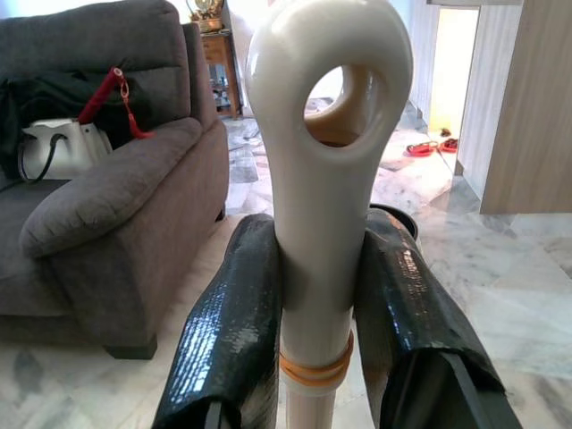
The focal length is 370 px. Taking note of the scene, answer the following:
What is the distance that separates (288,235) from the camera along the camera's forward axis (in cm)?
7.8

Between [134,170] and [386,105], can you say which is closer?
[386,105]

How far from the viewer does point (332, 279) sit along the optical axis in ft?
0.275

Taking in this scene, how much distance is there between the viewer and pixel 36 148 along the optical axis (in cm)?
112.2

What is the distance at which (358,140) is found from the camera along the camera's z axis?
2.71 inches

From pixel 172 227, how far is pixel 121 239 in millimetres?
206

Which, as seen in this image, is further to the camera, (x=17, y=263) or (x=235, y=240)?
(x=17, y=263)

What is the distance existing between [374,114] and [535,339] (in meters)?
1.200

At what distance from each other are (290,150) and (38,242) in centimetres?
95.2

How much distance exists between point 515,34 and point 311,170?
1.491 m

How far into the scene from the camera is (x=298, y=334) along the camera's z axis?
0.095m

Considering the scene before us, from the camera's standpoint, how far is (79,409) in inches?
37.06

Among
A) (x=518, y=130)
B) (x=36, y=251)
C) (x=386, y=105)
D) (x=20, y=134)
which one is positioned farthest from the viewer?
(x=518, y=130)

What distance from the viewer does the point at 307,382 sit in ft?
0.352

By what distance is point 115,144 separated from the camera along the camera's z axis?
1196 millimetres

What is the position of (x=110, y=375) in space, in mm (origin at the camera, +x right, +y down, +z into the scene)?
(-506, 456, 1026)

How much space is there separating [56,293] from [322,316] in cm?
104.1

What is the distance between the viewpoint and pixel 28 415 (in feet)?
3.087

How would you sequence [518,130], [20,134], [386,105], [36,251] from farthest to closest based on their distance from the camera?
1. [518,130]
2. [20,134]
3. [36,251]
4. [386,105]

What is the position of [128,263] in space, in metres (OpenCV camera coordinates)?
(-0.391, 0.118, 0.882)

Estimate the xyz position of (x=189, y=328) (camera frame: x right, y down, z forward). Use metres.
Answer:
(-0.017, 0.019, 0.062)

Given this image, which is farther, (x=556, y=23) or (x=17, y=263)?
(x=556, y=23)

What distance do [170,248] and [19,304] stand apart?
0.388m
